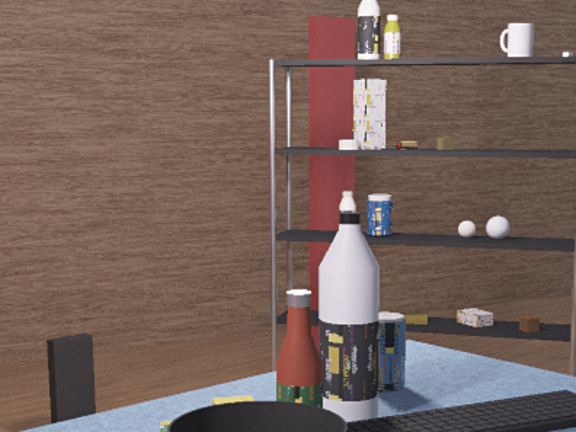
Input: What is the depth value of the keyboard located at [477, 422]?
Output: It's roughly 1.44 meters from the lens.
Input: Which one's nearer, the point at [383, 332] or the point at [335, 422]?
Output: I'd say the point at [335, 422].
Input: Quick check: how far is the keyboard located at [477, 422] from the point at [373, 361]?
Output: Just about 0.17 meters.
